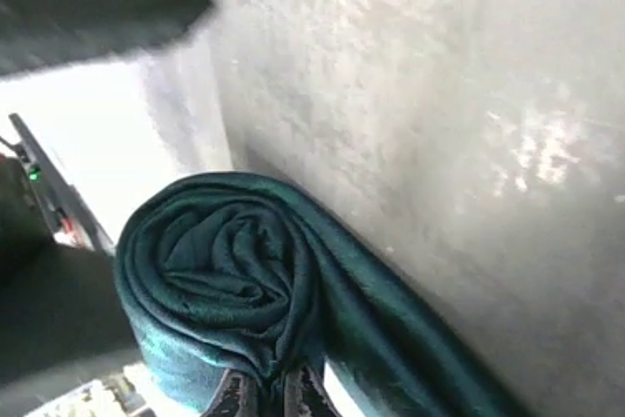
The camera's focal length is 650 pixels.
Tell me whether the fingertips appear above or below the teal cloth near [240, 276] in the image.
Below.
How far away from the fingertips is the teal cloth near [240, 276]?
2.4 centimeters.
